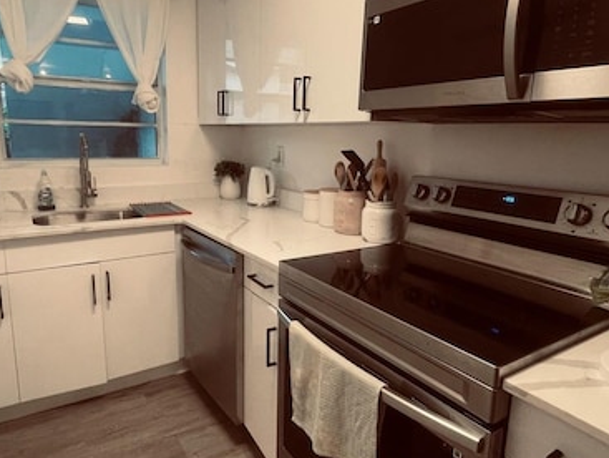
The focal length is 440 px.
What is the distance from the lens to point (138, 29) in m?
2.56

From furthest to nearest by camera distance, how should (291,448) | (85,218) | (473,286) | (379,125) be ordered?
(85,218), (379,125), (291,448), (473,286)

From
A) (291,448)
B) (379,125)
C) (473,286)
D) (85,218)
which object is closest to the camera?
(473,286)

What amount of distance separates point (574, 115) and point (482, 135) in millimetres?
461

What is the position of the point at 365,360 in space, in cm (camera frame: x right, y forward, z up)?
(15, 110, -32)

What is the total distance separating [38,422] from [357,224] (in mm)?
1754

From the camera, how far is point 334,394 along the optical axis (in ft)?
3.79

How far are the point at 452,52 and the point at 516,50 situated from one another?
0.25 meters

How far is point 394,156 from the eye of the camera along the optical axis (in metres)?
1.84

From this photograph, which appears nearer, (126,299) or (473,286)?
(473,286)

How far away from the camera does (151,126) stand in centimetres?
282

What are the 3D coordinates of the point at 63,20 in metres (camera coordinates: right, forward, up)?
(-1.33, 2.35, 1.16)

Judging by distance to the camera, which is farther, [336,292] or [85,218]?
[85,218]

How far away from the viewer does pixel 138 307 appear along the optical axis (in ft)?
7.39

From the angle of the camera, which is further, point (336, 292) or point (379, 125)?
point (379, 125)

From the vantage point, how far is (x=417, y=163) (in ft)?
5.71

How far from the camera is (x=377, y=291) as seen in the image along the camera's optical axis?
1178mm

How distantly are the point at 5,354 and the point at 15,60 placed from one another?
4.89 feet

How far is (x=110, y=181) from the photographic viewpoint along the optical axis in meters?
2.66

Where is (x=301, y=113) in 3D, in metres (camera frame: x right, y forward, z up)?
(-0.01, 1.81, 0.48)

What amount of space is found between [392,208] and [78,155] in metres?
1.95

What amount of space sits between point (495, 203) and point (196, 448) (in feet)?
5.15

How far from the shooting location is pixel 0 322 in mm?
1922
